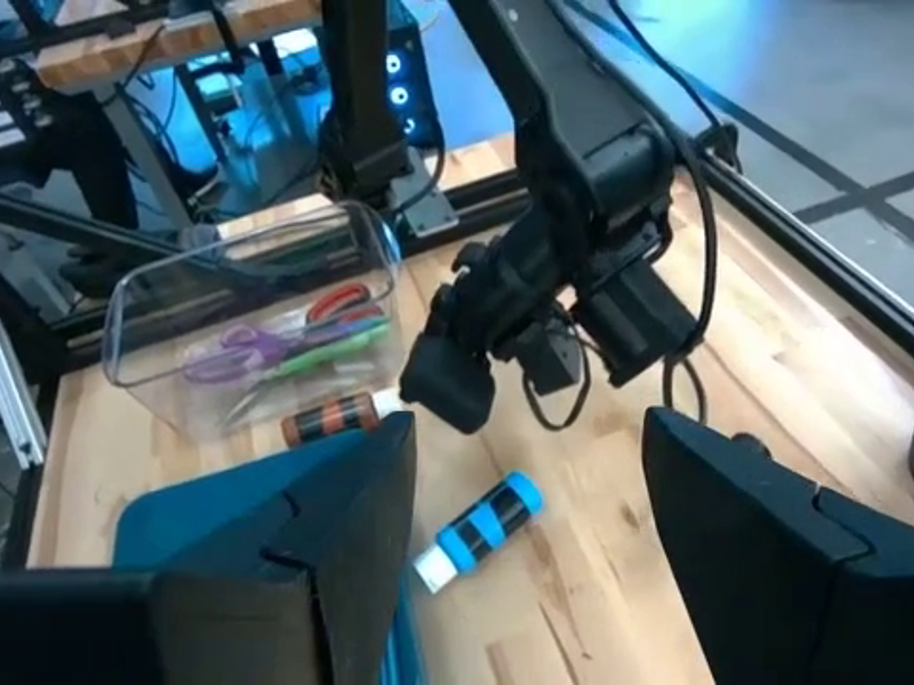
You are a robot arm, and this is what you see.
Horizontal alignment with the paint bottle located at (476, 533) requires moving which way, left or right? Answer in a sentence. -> Horizontally, the paint bottle located at (476, 533) is offset from the gripper to the left.
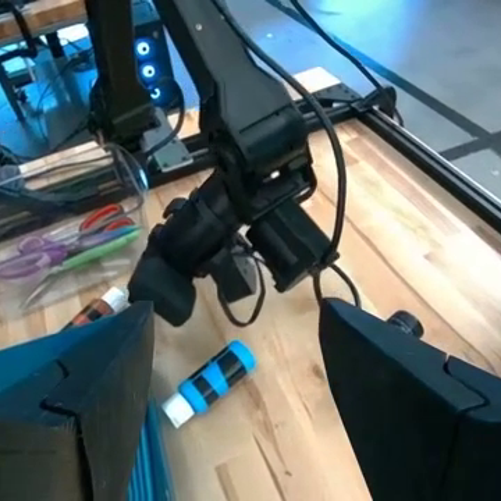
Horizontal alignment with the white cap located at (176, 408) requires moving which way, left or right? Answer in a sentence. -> Horizontally, the white cap located at (176, 408) is offset from the gripper to the left.
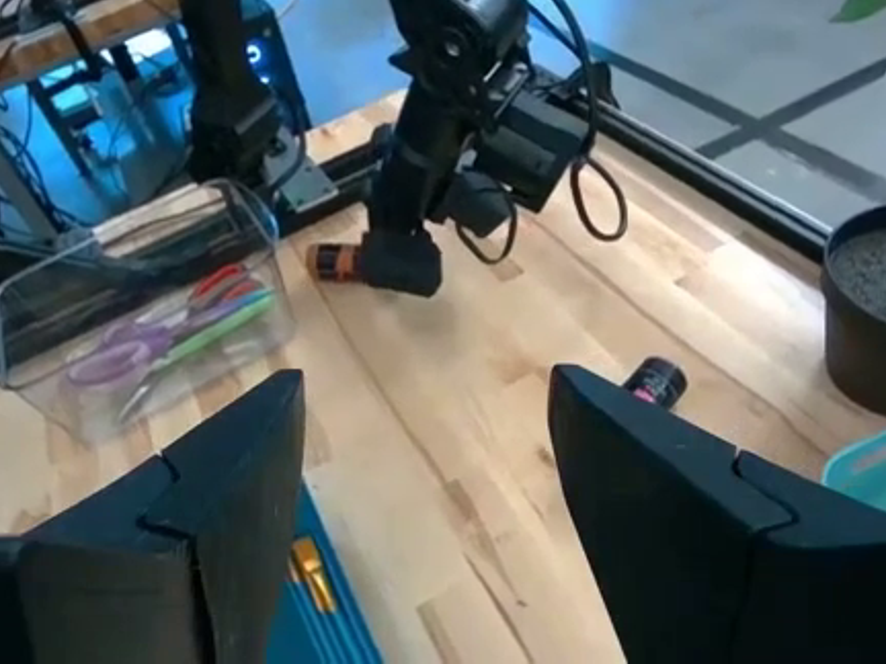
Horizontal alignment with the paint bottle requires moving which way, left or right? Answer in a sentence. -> Horizontally, the paint bottle is offset from the gripper to the right.
